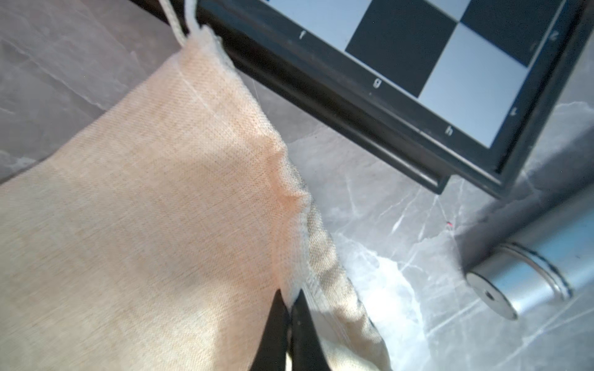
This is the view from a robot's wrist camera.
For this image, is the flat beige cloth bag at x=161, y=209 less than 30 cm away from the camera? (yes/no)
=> yes
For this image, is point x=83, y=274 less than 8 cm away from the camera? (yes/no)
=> no
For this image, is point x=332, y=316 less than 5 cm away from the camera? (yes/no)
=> no
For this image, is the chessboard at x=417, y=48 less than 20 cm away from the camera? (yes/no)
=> yes
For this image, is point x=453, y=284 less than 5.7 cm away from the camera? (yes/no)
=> no
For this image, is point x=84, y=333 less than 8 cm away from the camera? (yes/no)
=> no
